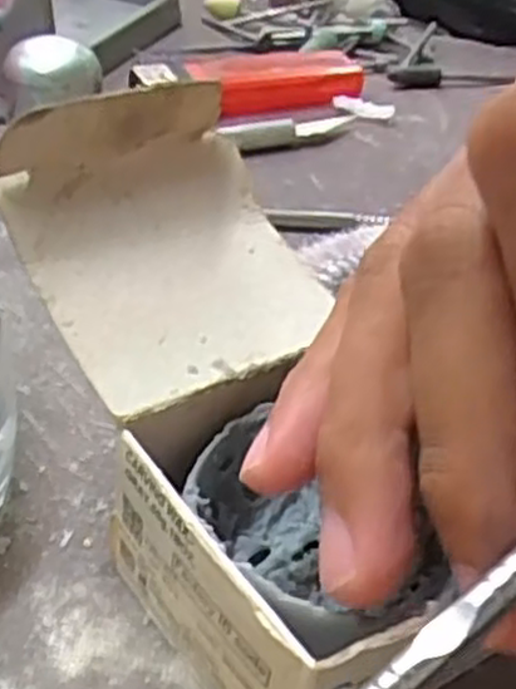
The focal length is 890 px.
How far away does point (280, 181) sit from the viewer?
292 millimetres

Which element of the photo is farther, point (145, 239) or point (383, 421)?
point (145, 239)

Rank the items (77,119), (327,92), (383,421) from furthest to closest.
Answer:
(327,92)
(77,119)
(383,421)

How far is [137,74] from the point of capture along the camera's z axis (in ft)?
1.026

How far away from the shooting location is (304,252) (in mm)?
236

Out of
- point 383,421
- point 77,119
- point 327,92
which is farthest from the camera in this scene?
point 327,92

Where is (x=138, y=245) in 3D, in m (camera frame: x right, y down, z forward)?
(-0.023, -0.018, 0.171)

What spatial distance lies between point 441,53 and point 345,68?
5.6 cm

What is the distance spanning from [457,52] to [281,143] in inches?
4.45

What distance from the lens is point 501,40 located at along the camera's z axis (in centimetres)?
39.0

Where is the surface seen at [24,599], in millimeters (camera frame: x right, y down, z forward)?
(-43, 47, 157)

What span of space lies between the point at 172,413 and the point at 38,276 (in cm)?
3.5

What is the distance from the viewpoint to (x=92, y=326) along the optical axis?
0.156 m

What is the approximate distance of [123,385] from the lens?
150 millimetres

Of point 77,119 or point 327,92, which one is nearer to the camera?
point 77,119

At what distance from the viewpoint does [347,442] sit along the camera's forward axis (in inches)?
4.99

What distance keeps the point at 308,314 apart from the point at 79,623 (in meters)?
0.071

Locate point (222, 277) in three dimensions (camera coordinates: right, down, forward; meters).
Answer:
(-0.007, -0.012, 0.174)

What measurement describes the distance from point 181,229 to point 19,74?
0.132m

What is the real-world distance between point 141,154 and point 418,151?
0.526 ft

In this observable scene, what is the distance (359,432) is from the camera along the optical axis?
0.127 meters

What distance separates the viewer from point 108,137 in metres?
0.171

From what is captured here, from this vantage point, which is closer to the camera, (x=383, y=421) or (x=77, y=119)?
(x=383, y=421)
